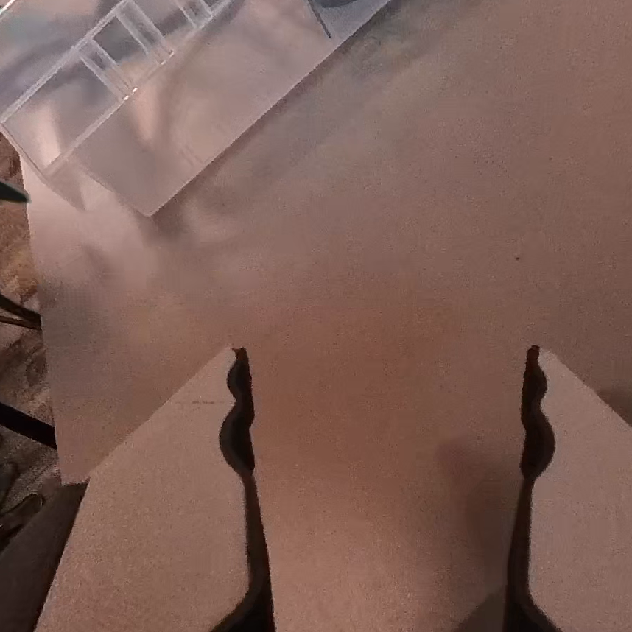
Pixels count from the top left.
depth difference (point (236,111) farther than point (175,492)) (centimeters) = 23.7
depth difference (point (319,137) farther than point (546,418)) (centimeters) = 19.6
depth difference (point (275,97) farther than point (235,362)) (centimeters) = 20.3
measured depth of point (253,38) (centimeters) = 30.8
